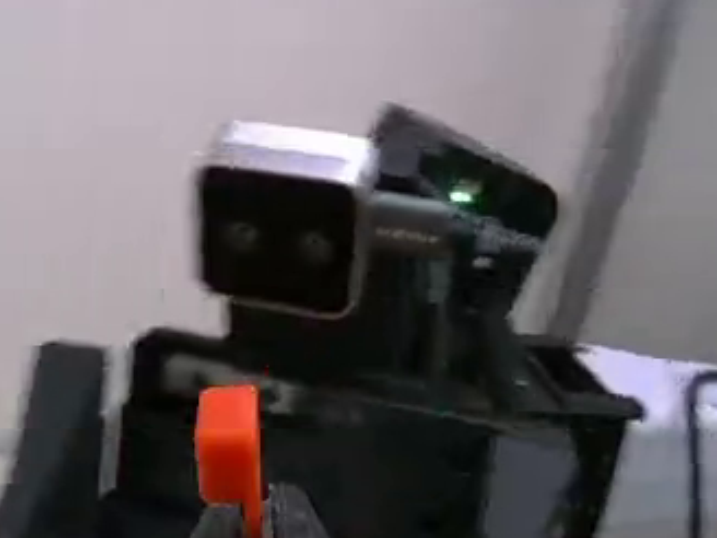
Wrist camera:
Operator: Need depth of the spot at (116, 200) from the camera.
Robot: 887mm
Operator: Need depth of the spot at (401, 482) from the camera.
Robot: 226mm
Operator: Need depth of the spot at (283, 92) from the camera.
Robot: 862mm
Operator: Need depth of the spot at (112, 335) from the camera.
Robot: 946mm
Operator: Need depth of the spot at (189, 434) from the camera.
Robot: 244mm
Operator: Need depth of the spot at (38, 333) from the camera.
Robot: 938mm
